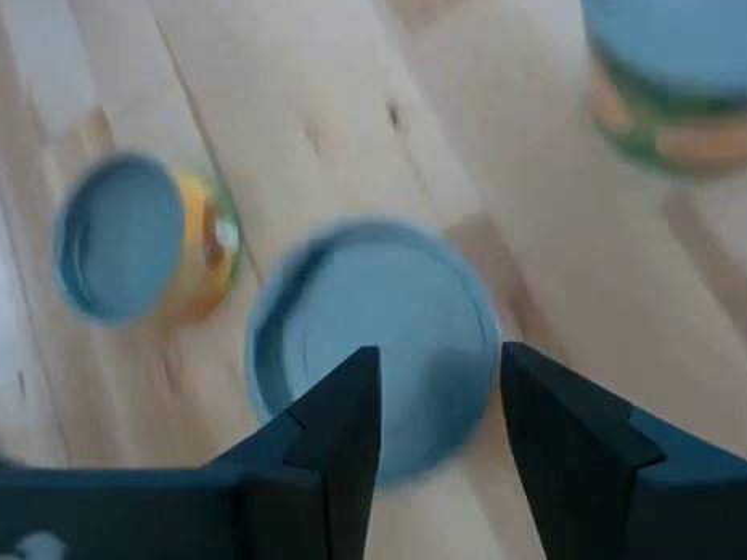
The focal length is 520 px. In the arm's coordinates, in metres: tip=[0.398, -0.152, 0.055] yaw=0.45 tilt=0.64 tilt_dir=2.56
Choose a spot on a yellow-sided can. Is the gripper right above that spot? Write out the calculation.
Yellow-sided can: pixel (142, 239)
Going straight down, the gripper lands at: (452, 367)
Error right in the picture ~ -0.124 m
Error up in the picture ~ 0.049 m
Picture right, in the arm's axes = (cos(yaw), sin(yaw)) = (cos(0.45), sin(0.45)) = (0.900, 0.435)
Picture up, in the arm's axes = (-sin(yaw), cos(yaw)) = (-0.435, 0.900)
Move = error right * picture right + error up * picture up = -0.124 * (0.900, 0.435) + 0.049 * (-0.435, 0.900) = (-0.133, -0.010) m
Target = tip + move = (0.398, -0.152) + (-0.133, -0.010) = (0.265, -0.162) m
Length of the move = sqrt((-0.133)**2 + (-0.010)**2) = 0.133 m
Lined up (within 0.02 m)? 0.133 >= 0.02, so no
